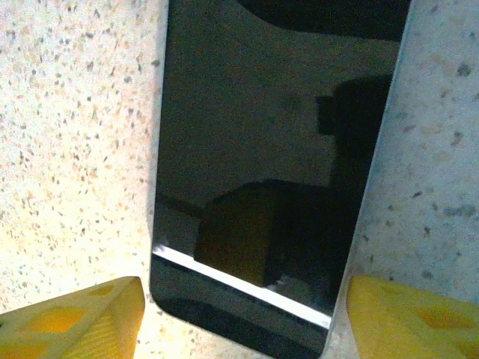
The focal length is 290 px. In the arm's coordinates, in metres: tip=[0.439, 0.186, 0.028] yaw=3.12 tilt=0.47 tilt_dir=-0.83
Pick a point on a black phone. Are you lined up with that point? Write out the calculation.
Black phone: pixel (277, 149)
Where the gripper would land: (256, 274)
Offset right in the image ≈ 0.008 m
Offset up in the image ≈ 0.045 m
Image right, in the arm's axes = (cos(yaw), sin(yaw)) = (cos(3.12), sin(3.12)) = (-1.000, 0.022)
Image up, in the arm's axes = (-sin(yaw), cos(yaw)) = (-0.022, -1.000)
Move = offset right × image right + offset up × image up = 0.008 × (-1.000, 0.022) + 0.045 × (-0.022, -1.000) = (-0.009, -0.045) m
Target = tip + move = (0.439, 0.186) + (-0.009, -0.045) = (0.430, 0.141) m
Length of the move = √((-0.009)² + (-0.045)²) = 0.046 m
Lined up (within 0.02 m)? 0.046 ≥ 0.02, so no
